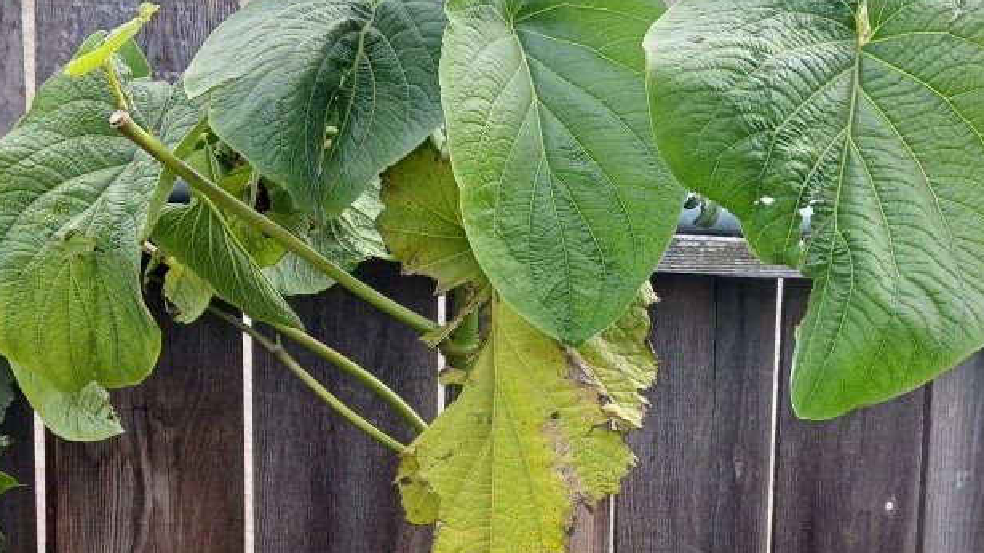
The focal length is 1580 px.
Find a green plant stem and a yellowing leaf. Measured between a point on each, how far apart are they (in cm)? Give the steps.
Green plant stem: pixel (269, 226), depth ≈ 97.3 cm
Yellowing leaf: pixel (511, 457), depth ≈ 98.9 cm
Difference in the image plane ≈ 20.6 cm
Depth difference = 98.9 − 97.3 = 1.6 cm
Straight-line distance = √(difference in the image plane² + depth difference²) = √(20.6² + 1.6²) = 20.7 cm
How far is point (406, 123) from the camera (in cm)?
94.6
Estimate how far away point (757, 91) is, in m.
0.802
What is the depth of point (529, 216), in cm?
87.9
